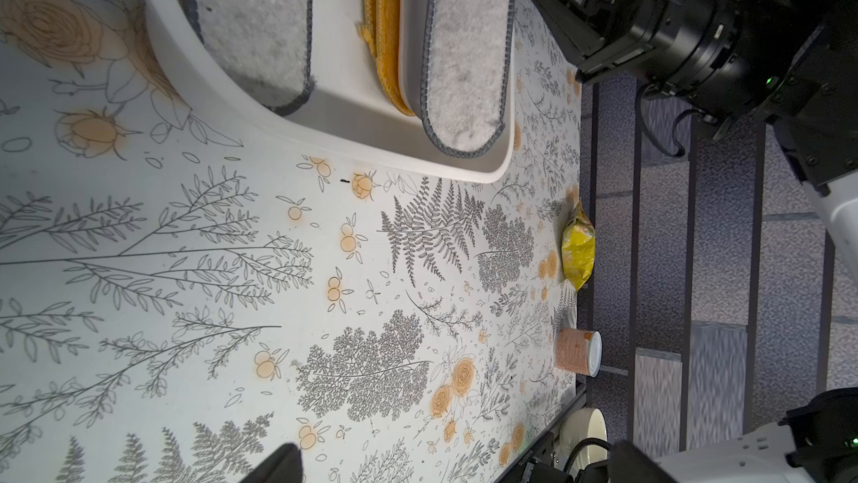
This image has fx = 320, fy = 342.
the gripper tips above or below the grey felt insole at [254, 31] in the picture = below
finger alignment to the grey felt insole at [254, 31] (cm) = 9.9 left, 11.8 up
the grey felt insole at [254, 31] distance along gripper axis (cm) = 13.1
